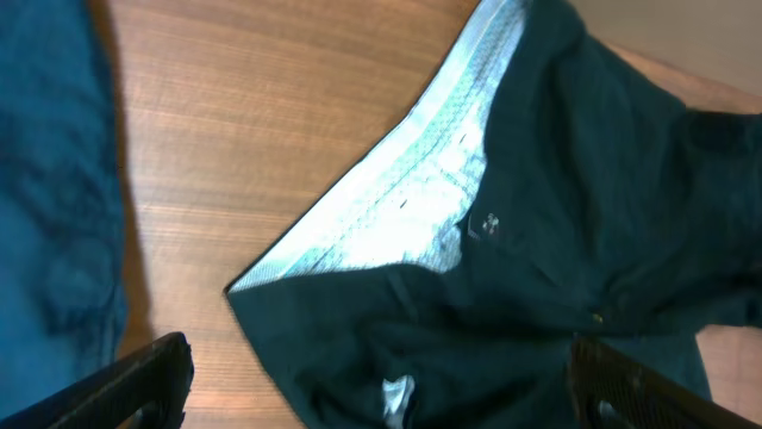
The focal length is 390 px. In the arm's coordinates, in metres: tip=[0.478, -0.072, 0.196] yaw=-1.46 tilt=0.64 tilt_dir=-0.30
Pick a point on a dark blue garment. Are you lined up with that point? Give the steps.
Dark blue garment: pixel (62, 230)
Going straight down, the gripper lands at: (299, 291)
Error right in the image ≈ -0.137 m
Error up in the image ≈ 0.037 m
Image right, in the arm's axes = (cos(yaw), sin(yaw)) = (cos(-1.46), sin(-1.46)) = (0.111, -0.994)
Image up, in the arm's axes = (-sin(yaw), cos(yaw)) = (0.994, 0.111)
Move = error right * image right + error up * image up = -0.137 * (0.111, -0.994) + 0.037 * (0.994, 0.111) = (0.022, 0.140) m
Target = tip + move = (0.478, -0.072) + (0.022, 0.140) = (0.500, 0.068) m
Distance to move = sqrt(0.022^2 + 0.140^2) = 0.142 m
Lined up (within 0.02 m)? 0.142 >= 0.02, so no
